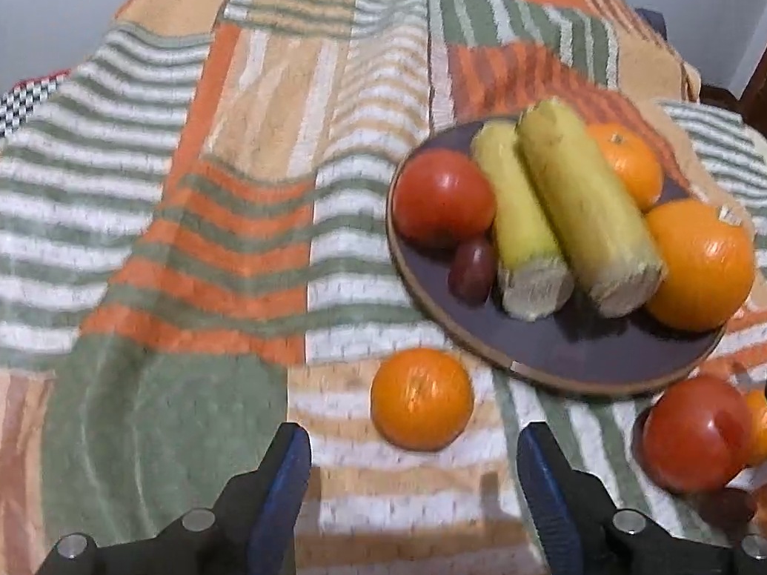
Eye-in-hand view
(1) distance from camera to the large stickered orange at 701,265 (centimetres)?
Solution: Estimated at 16.8 cm.
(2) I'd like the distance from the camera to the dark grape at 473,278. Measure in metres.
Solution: 0.192 m or so.
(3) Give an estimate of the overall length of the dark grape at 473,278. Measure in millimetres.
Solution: I'd guess 29 mm.
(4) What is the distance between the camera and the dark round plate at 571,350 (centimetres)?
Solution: It's about 19.2 cm away.
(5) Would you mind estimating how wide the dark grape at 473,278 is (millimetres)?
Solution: It's about 20 mm across.
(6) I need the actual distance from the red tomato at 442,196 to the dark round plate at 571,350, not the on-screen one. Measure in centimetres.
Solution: Roughly 8.7 cm.
